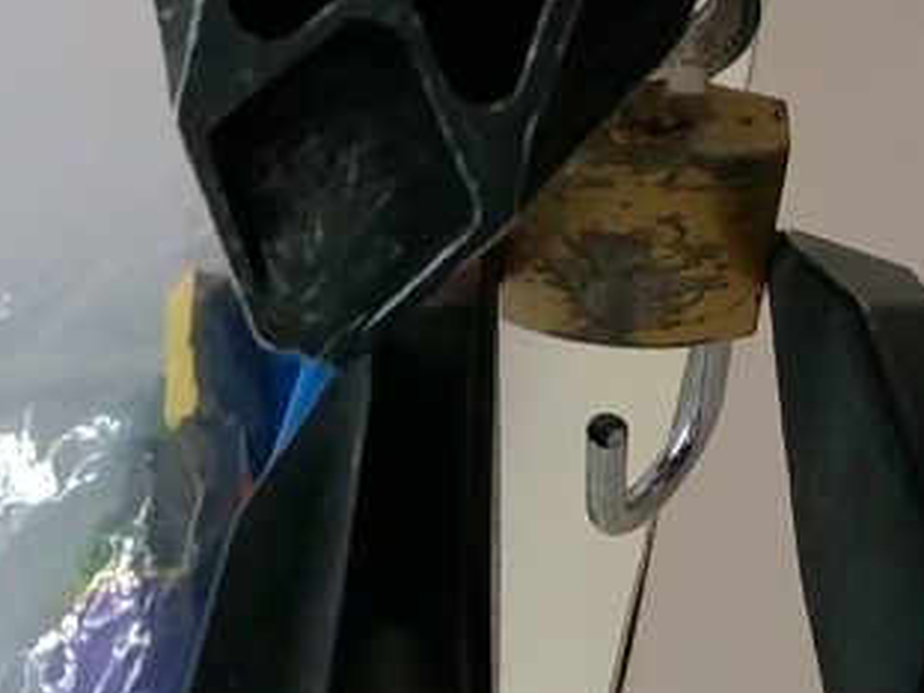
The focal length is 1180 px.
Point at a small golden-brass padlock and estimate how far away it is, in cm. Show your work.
Pixel: (646, 242)
Opposite edges: (623, 345), (664, 90)
Apparent size = sqrt((664 - 623)**2 + (345 - 90)**2) = 258 px
Actual size ~ 2.2 cm
Distance = focal length * actual size / apparent size = 1180 * 2.2 / 258 = 10.1 cm
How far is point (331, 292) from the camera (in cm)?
6.8
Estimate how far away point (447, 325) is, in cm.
7.9
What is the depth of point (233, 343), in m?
0.506
